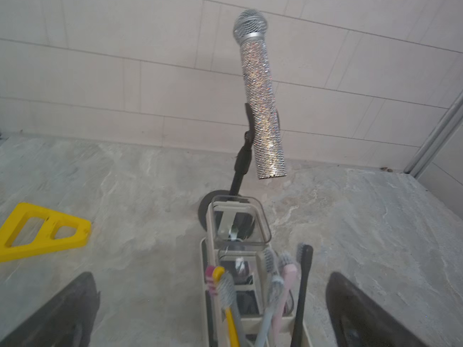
gripper line to the glittery silver microphone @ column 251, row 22, vertical (wrist cam):
up: 0.081 m
fingertip plane to the glittery silver microphone:
0.296 m
fingertip approach distance the yellow triangle block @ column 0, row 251:
0.163 m
